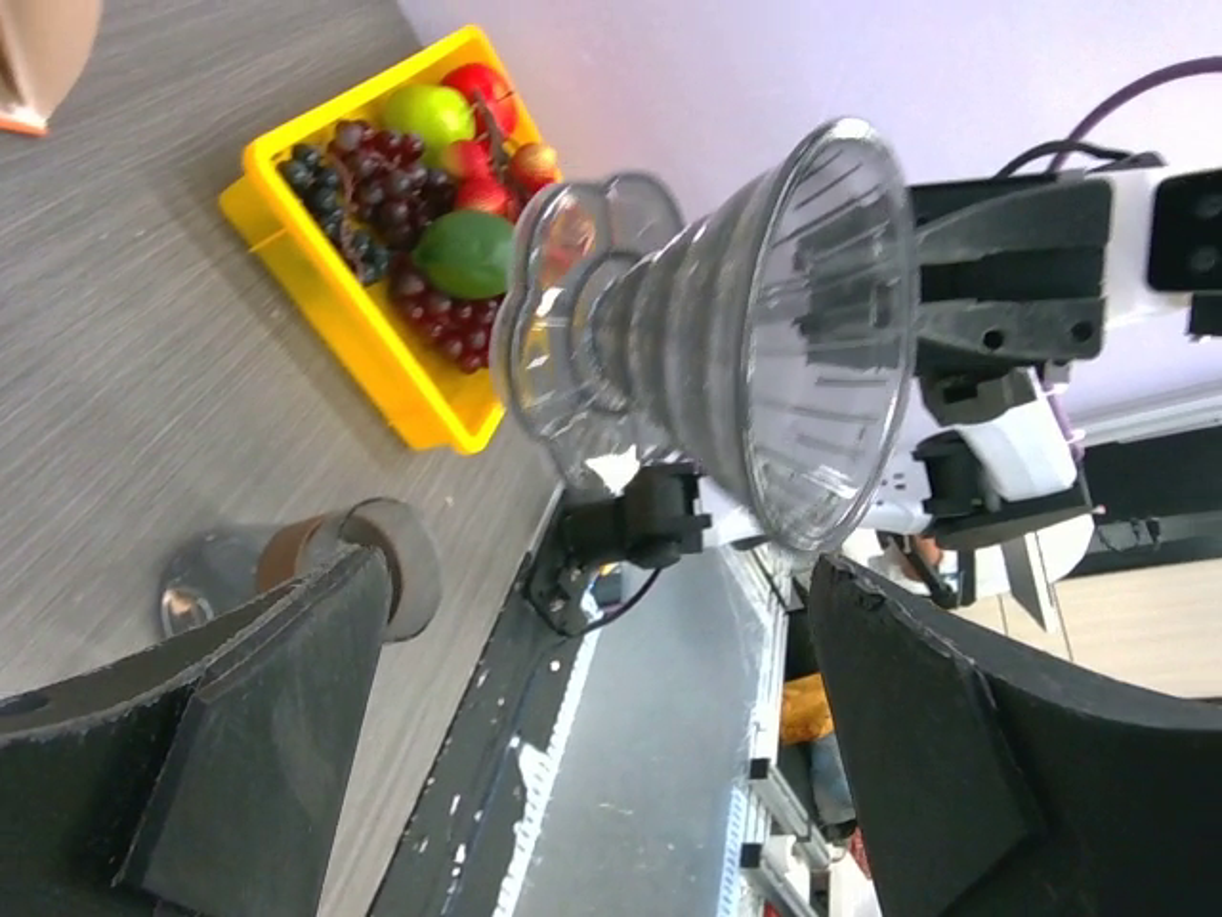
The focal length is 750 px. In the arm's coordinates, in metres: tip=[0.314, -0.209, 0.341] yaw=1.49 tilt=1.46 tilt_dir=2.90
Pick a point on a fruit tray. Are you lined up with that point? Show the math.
Fruit tray: pixel (434, 402)
Going straight down, the gripper lands: left of the image
Gap right in the image ≈ 0.188 m
Gap up in the image ≈ 0.234 m
Image right, in the arm's axes = (cos(yaw), sin(yaw)) = (cos(1.49), sin(1.49)) = (0.081, 0.997)
Image up, in the arm's axes = (-sin(yaw), cos(yaw)) = (-0.997, 0.081)
Move = gap right × image right + gap up × image up = 0.188 × (0.081, 0.997) + 0.234 × (-0.997, 0.081) = (-0.218, 0.206) m
Goal = tip + move = (0.314, -0.209) + (-0.218, 0.206) = (0.096, -0.003) m
Length of the move = √((-0.218)² + 0.206²) = 0.300 m
Lined up (within 0.02 m)? 0.300 ≥ 0.02, so no
